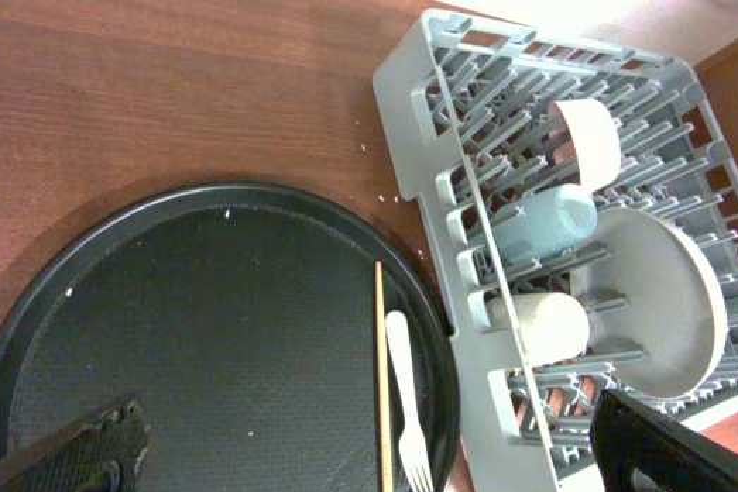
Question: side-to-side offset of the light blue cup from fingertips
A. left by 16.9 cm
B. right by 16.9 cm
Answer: B

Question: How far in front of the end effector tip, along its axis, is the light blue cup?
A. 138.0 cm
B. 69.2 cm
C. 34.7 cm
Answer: C

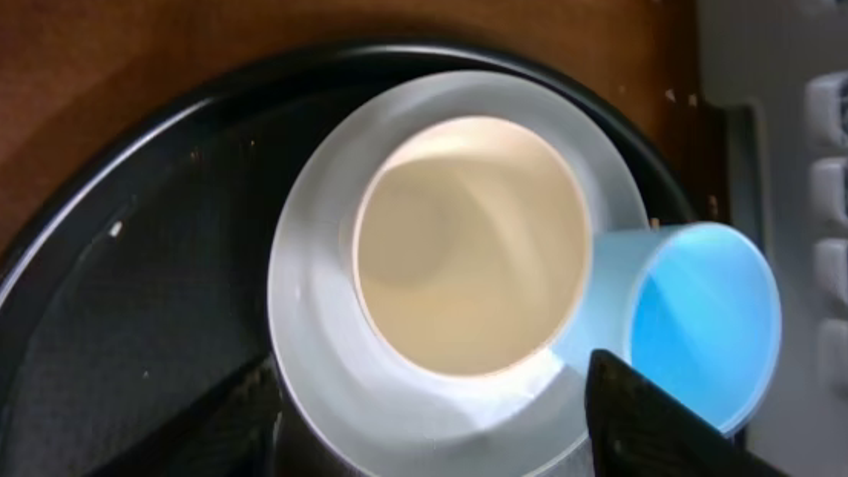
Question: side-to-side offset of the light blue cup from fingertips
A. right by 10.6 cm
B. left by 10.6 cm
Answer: A

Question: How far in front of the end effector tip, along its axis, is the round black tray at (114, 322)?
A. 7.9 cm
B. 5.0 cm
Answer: A

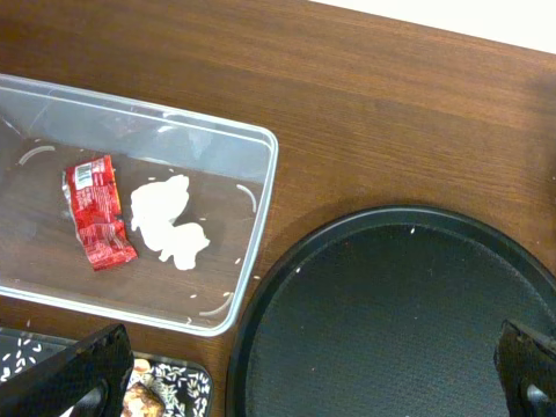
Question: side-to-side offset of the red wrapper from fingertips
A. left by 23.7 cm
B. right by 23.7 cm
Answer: A

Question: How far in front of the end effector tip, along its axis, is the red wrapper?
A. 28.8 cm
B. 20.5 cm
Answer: A

